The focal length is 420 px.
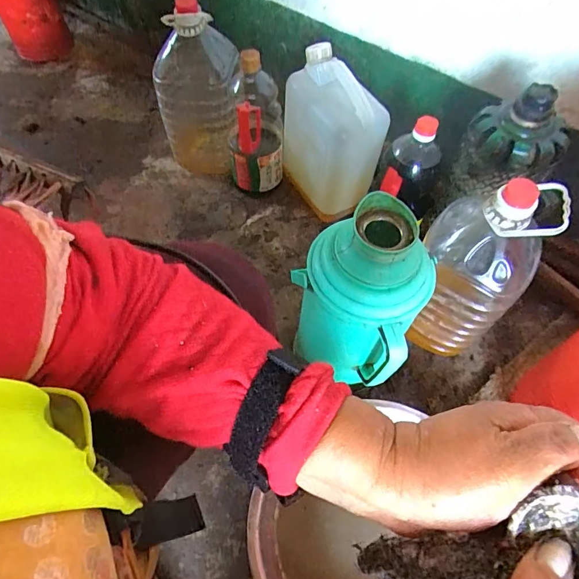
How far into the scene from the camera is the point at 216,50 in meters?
0.794

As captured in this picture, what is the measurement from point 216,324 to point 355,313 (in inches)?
10.62

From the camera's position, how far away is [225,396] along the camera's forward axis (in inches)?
8.90

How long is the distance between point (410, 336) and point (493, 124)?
35.5 cm

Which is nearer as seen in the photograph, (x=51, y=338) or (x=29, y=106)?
(x=51, y=338)

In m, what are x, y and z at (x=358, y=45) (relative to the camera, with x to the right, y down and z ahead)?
(0.141, -0.506, 0.893)

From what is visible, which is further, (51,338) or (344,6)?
(344,6)

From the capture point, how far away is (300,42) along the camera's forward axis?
95.5 cm

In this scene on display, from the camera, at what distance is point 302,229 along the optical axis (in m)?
0.910

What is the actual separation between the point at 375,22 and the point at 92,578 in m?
1.078

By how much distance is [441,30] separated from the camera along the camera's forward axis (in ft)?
3.209

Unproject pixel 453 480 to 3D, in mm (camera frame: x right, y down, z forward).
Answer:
(76, 89, 199)

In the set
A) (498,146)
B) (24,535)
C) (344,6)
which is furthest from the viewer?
(344,6)

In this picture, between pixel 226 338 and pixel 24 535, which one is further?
pixel 226 338

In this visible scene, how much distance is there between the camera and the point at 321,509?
61.1 centimetres

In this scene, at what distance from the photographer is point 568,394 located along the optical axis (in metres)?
0.545

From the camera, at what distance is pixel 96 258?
21.9cm

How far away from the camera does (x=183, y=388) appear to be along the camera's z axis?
0.222 meters

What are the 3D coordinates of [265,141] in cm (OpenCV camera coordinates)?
(-5.3, -31.2, 89.3)

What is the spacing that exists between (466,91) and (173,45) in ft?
1.815

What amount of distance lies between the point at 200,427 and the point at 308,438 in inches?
2.53

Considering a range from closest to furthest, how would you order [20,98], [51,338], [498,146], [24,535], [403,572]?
[24,535] < [51,338] < [403,572] < [498,146] < [20,98]

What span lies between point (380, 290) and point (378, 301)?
0.013 m
